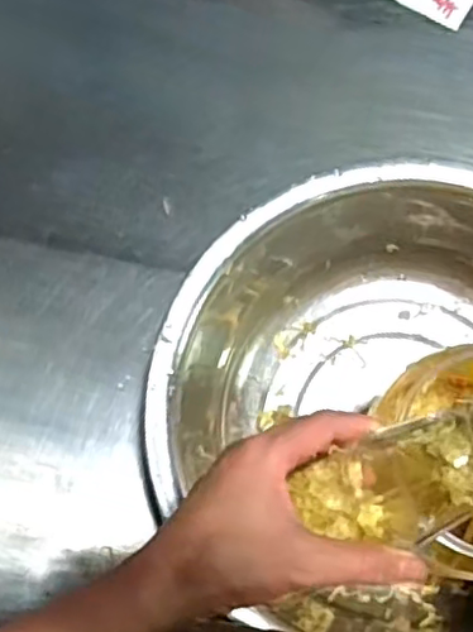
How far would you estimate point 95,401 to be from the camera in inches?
27.90

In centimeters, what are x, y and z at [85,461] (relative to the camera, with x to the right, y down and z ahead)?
(-13.2, 12.8, 69.2)

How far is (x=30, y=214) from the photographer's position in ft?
2.485

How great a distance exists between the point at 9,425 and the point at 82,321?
0.369 feet

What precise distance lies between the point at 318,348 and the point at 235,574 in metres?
0.384

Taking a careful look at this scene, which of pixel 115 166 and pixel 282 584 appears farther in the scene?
pixel 115 166

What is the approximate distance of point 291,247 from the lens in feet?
2.156

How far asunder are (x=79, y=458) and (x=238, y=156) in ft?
1.029

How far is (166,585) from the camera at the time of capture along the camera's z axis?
13.40 inches

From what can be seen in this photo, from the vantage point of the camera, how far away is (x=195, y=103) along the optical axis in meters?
0.775

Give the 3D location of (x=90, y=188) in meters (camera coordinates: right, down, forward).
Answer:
(-0.137, -0.119, 0.760)

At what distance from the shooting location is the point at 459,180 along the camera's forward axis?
0.615m

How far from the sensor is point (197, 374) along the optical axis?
0.614 meters

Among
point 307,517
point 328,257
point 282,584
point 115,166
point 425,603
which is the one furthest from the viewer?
point 115,166

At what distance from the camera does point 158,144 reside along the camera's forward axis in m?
0.767

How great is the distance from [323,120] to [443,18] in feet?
0.527

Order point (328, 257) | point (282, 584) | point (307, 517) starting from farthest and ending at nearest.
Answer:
point (328, 257), point (307, 517), point (282, 584)

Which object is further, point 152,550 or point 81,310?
point 81,310

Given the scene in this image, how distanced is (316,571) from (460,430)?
0.297 ft

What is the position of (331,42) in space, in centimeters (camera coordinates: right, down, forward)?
(9.4, -26.6, 78.2)

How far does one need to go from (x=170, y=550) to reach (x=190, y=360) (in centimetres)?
26.7

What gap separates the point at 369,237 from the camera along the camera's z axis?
0.690 m
